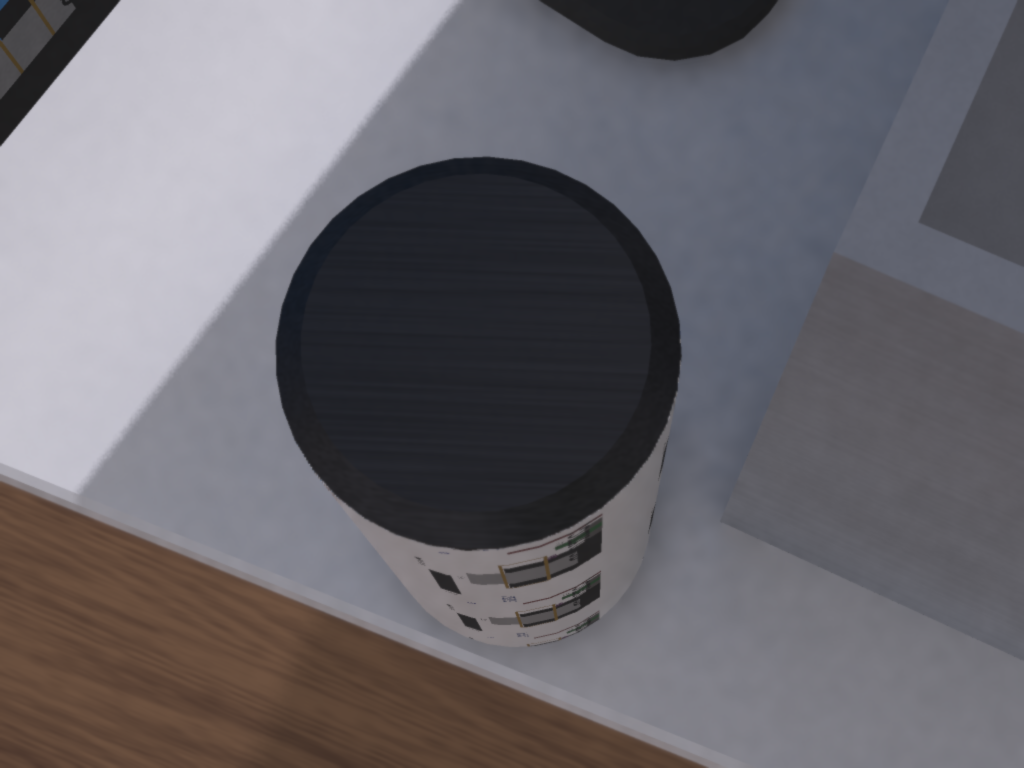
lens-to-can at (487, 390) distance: 21.9 cm.
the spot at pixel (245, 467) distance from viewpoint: 35.6 cm.
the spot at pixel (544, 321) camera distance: 22.1 cm.
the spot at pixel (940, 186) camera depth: 36.1 cm.
